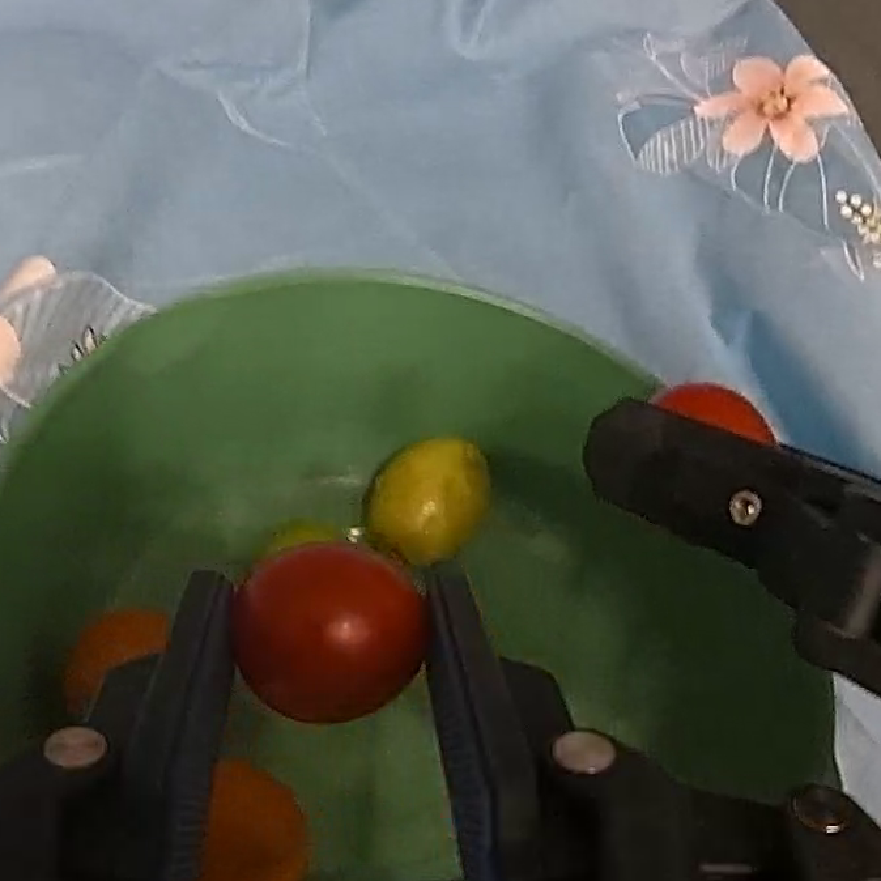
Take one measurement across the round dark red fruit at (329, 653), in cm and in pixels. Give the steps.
Real size ≈ 2.7 cm
Edge pixels: (329, 543), (329, 723)
Size in pixels = 723 − 543 = 180 px
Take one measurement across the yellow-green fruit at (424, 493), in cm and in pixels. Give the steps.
Real size ≈ 3.4 cm
Edge pixels: (382, 469), (478, 524)
Size in pixels = √((478 − 382)² + (524 − 469)²) = 111 px
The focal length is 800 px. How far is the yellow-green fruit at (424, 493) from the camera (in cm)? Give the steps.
Depth = focal length × real size / size in pixels = 800 × 3.4 / 111 = 24.5 cm
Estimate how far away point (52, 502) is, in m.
0.179
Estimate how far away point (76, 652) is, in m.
0.177
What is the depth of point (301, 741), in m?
0.203
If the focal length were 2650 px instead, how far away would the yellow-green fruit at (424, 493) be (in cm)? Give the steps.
Depth = focal length × real size / size in pixels = 2650 × 3.4 / 111 = 81.2 cm
